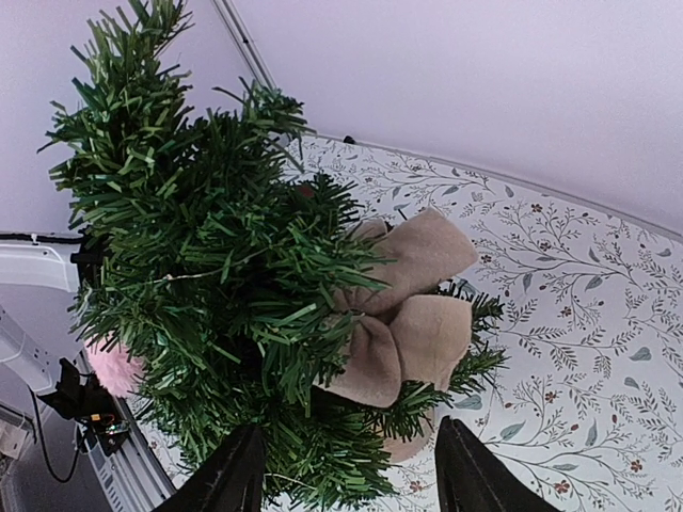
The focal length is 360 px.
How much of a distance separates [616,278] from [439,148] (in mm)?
395

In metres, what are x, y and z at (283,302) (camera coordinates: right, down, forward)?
(-0.023, 0.018, 0.135)

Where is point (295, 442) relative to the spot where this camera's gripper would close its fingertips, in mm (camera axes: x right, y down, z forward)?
(-22, 27, 45)

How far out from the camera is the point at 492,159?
58.3 centimetres

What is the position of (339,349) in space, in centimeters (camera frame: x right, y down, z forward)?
(-0.1, 3.7, 13.7)

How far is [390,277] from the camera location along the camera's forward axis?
165mm

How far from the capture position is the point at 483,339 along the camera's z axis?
42.2 centimetres

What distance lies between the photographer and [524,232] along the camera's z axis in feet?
1.614

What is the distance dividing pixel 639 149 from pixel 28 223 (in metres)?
1.041

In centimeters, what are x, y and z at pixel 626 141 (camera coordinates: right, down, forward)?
(38.6, -15.3, 37.3)

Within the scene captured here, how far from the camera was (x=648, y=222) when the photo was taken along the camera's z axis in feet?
1.364

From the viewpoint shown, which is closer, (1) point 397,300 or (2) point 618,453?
(1) point 397,300

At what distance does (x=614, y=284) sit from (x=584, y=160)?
0.190 metres

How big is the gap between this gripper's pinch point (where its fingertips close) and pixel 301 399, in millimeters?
39

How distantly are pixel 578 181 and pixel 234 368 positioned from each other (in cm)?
56.4

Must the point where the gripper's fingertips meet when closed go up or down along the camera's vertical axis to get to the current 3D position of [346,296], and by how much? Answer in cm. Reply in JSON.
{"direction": "up", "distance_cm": 3.4}

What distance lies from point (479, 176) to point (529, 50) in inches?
9.69

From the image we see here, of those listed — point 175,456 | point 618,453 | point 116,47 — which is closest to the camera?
point 116,47

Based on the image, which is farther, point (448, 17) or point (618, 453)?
point (448, 17)

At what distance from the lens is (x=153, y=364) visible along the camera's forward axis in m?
0.155

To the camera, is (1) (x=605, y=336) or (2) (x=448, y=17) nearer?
(1) (x=605, y=336)

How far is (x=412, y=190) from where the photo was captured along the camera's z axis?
2.052 feet

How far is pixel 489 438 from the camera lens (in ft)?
1.137

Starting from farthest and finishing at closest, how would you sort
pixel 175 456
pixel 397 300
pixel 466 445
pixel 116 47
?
pixel 175 456 → pixel 397 300 → pixel 116 47 → pixel 466 445

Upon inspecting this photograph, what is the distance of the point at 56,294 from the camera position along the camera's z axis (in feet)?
2.019

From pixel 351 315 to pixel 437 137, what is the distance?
1.862ft

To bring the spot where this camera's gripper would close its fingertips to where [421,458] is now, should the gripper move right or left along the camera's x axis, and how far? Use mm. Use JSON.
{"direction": "right", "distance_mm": 86}
